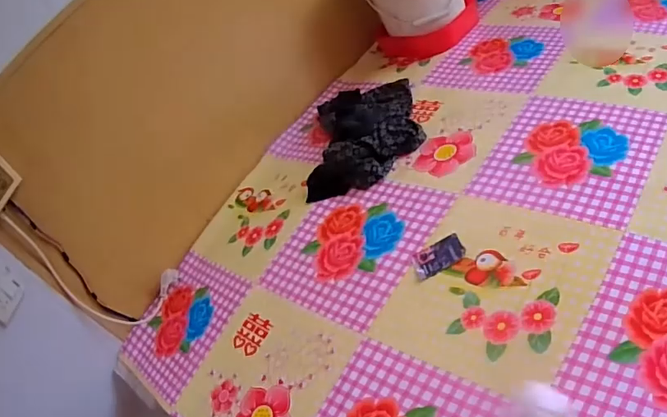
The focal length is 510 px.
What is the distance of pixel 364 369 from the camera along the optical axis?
0.746 meters

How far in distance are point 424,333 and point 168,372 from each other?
1.900 ft

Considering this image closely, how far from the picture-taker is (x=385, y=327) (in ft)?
2.572

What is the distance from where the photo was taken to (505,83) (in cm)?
108.7

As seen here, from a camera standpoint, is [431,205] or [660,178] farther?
[431,205]

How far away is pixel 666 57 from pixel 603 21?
252 millimetres

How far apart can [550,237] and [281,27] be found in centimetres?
92.4

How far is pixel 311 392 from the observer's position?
77.4cm

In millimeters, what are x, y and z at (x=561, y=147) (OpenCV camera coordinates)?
(405, -121, 853)

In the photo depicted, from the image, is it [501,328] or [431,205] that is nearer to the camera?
[501,328]

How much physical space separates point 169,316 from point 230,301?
19.7cm

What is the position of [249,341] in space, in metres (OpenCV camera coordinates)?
(-0.166, 0.238, 0.924)

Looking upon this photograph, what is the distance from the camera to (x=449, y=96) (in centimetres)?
112.8

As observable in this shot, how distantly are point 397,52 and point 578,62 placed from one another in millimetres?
538

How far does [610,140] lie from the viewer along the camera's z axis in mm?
810

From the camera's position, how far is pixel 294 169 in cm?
124.7

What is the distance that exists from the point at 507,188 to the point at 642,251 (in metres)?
0.274

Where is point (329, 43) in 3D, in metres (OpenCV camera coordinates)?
(-0.038, -0.466, 1.398)

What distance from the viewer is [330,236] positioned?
3.283 ft

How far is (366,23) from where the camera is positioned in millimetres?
1457
